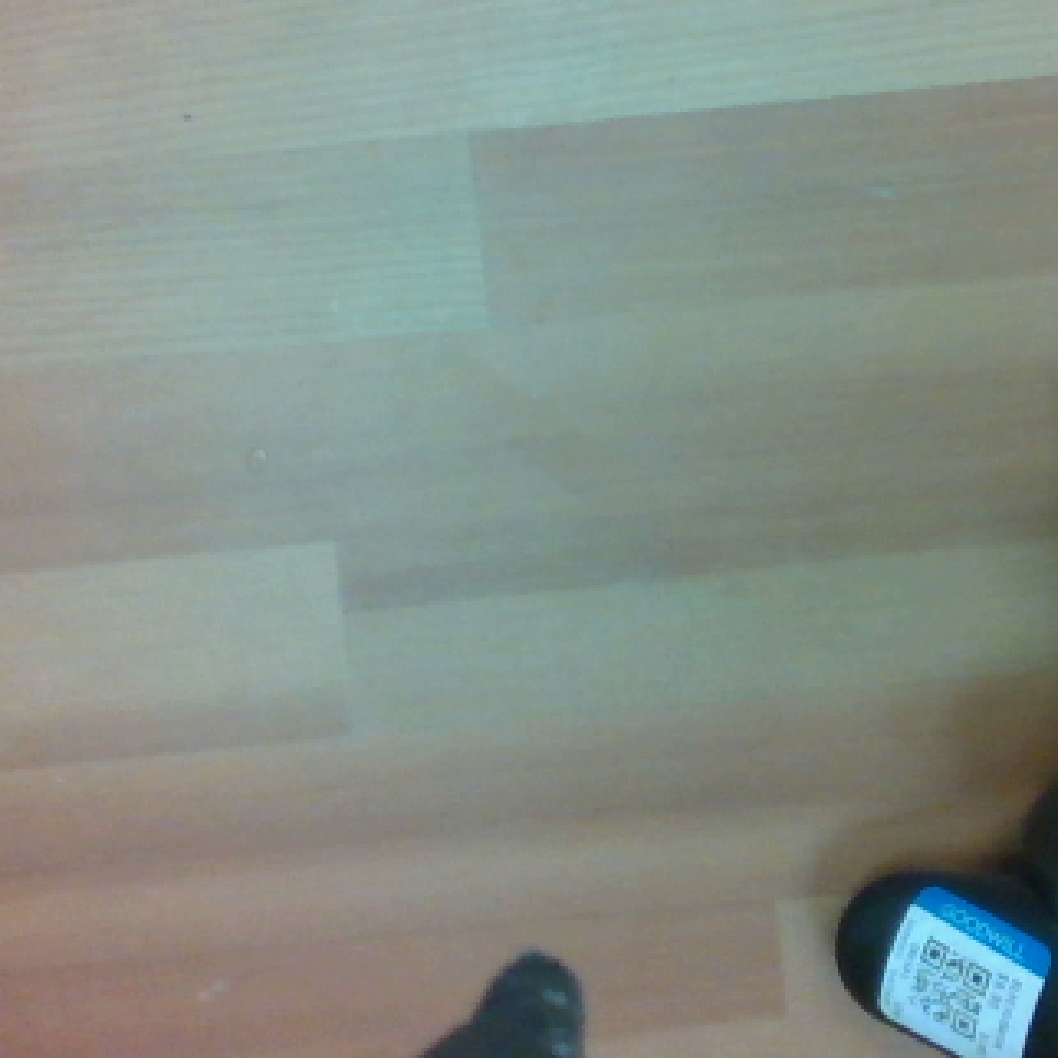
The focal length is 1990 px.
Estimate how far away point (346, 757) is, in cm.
47.2
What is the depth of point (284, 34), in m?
0.467
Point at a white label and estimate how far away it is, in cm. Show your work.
Position in the image: (967, 970)
Opposite edges: (896, 946), (1034, 1015)
Size in pixels = sqrt((1034 - 896)^2 + (1015 - 946)^2) = 154 px
True size: about 3.0 cm
Depth = focal length * true size / size in pixels = 1990 * 3.0 / 154 = 38.8 cm
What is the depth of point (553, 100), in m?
0.467
